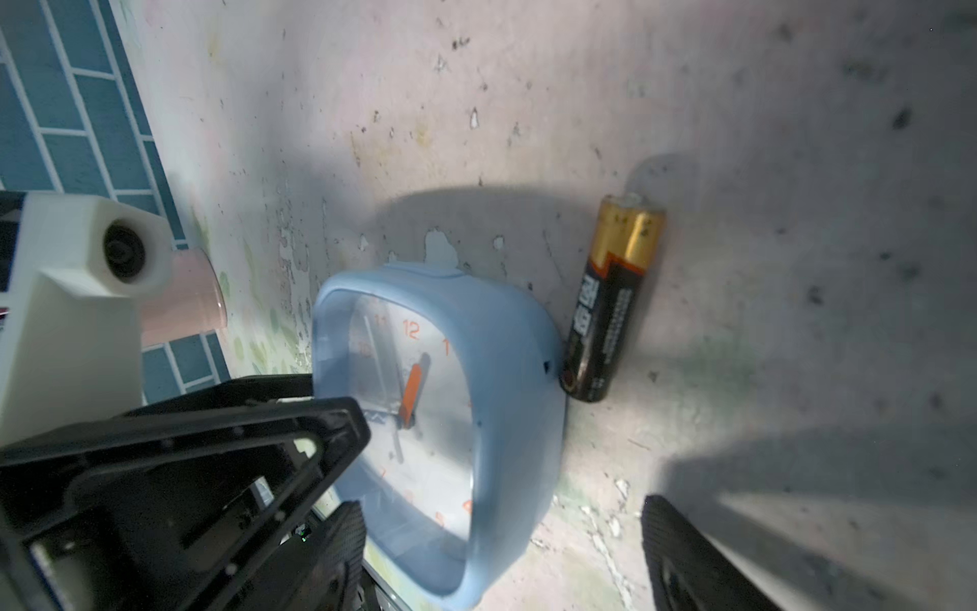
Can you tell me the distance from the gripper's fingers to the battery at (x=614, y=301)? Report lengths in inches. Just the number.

2.5

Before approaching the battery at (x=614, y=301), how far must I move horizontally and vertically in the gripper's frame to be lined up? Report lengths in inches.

right: 1.1, up: 2.1

